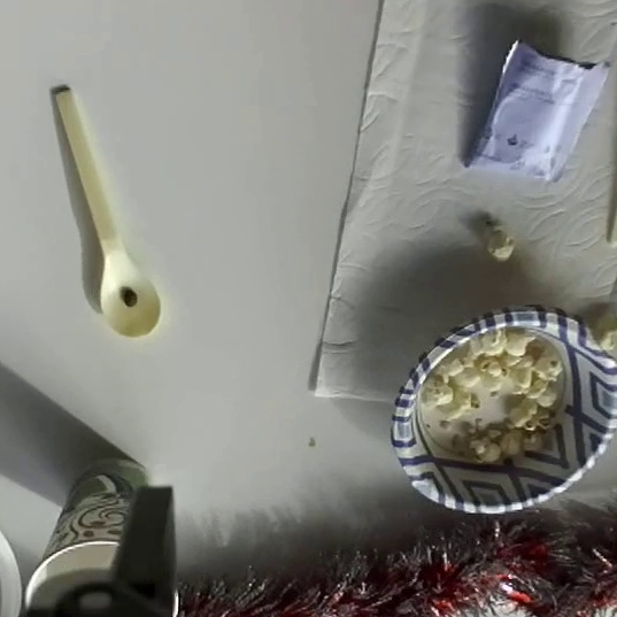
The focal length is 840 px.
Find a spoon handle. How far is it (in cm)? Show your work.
Location: (69, 114)
Opposite edges: (61, 87), (111, 245)
Apparent span = sqrt((111 - 61)^2 + (245 - 87)^2) = 166 px
True span ≈ 8.9 cm
Distance = focal length * true span / apparent span = 840 * 8.9 / 166 = 45.0 cm
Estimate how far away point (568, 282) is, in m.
0.530
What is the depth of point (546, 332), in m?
0.526
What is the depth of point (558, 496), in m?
0.610
